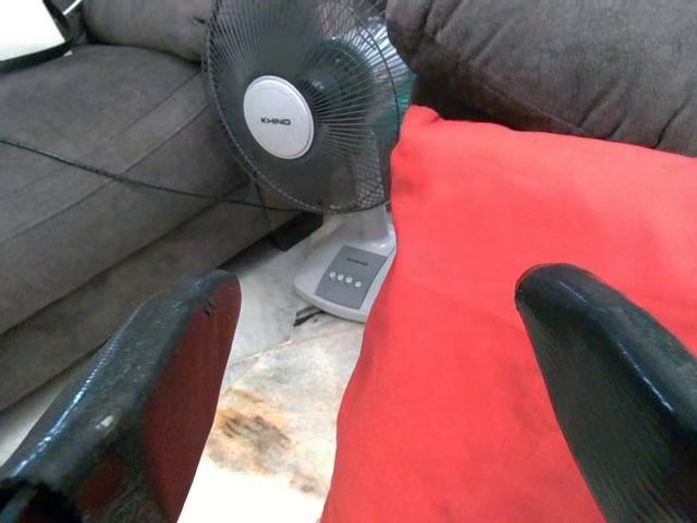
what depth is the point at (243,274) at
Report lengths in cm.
92.3cm.
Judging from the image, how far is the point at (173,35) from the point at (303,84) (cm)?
29.7cm.
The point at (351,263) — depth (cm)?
82.1cm.
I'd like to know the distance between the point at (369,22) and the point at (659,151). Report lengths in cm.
36.2cm.
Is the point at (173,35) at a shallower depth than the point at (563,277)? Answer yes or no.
No.
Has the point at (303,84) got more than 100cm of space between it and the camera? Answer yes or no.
No.
